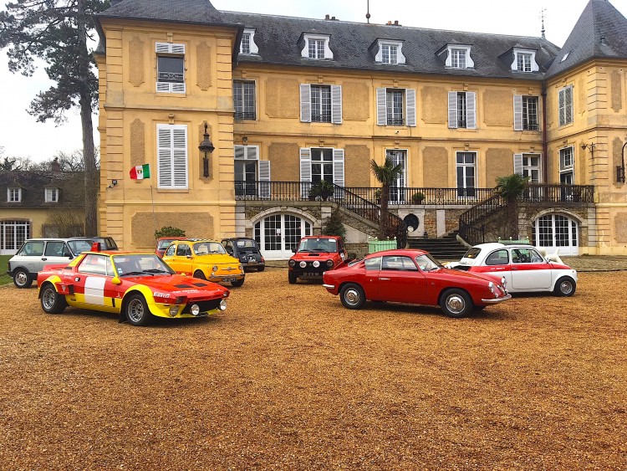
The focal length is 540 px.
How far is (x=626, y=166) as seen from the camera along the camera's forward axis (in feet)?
89.6

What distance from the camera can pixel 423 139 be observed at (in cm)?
2975

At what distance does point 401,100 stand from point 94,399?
27.2 meters

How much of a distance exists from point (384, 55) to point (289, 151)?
7.87m

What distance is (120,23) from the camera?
2194cm

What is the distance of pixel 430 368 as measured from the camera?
6.43 meters

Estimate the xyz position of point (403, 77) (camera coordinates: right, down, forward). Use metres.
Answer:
(4.93, -8.67, 29.53)

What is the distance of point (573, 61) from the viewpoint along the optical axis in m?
28.3

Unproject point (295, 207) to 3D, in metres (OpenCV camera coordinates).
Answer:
(-0.81, -1.25, 24.34)

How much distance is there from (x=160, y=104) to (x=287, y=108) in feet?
25.8

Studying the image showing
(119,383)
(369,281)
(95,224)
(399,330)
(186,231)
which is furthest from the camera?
(95,224)

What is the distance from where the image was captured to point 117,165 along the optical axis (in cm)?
2197

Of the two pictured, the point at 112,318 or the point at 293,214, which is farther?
the point at 293,214

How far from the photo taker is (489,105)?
30500 mm

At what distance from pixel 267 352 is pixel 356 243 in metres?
17.1

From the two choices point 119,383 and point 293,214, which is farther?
point 293,214

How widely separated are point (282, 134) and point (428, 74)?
8.84 meters

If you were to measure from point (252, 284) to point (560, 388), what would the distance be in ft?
37.4

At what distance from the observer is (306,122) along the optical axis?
1123 inches

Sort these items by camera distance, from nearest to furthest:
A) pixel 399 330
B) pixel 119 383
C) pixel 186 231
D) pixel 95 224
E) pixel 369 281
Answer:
pixel 119 383
pixel 399 330
pixel 369 281
pixel 186 231
pixel 95 224

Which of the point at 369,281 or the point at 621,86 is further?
the point at 621,86

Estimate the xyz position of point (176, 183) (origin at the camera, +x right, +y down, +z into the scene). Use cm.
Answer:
(-571, -216, 2248)

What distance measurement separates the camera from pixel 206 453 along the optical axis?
409 centimetres
